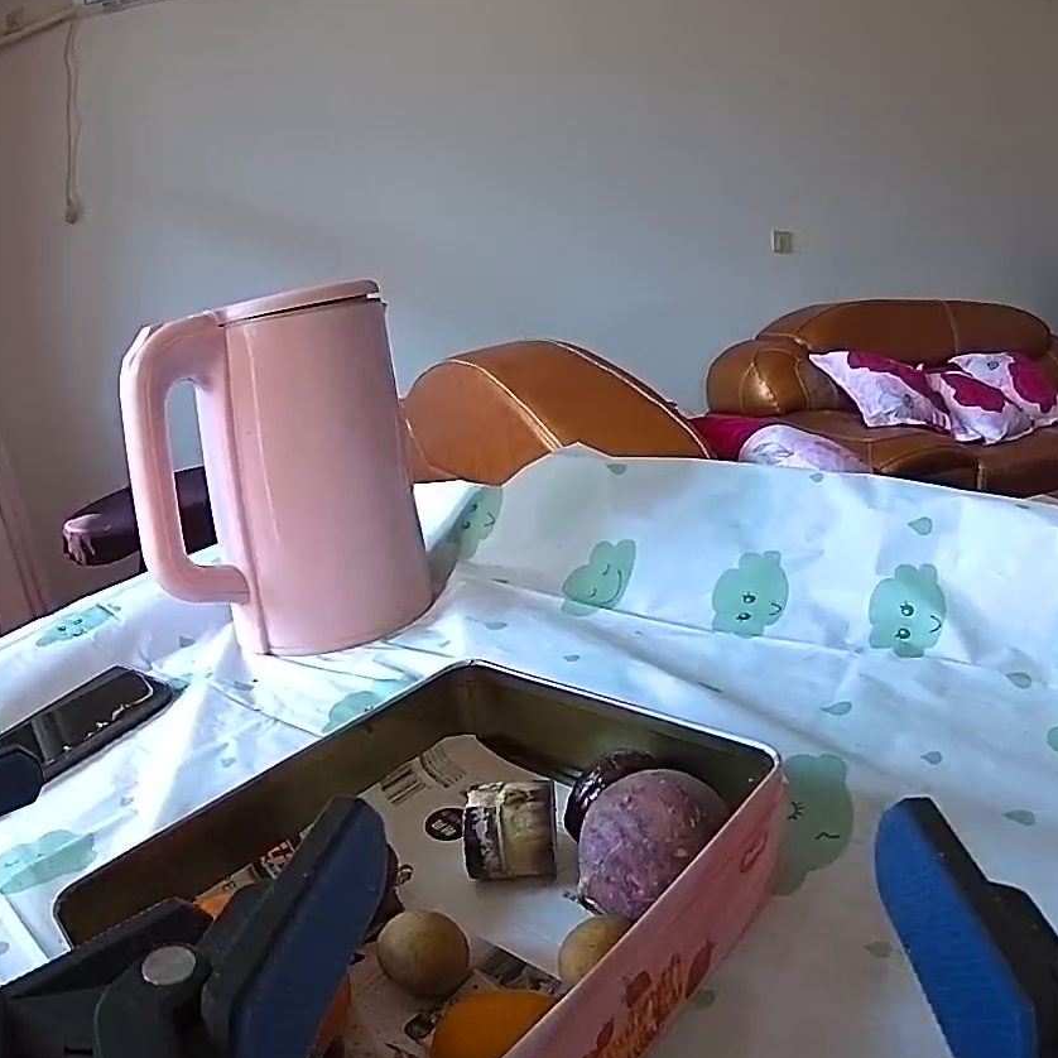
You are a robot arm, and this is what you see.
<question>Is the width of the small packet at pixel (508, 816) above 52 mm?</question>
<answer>no</answer>
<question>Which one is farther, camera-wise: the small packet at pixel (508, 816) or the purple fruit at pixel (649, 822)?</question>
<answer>small packet</answer>
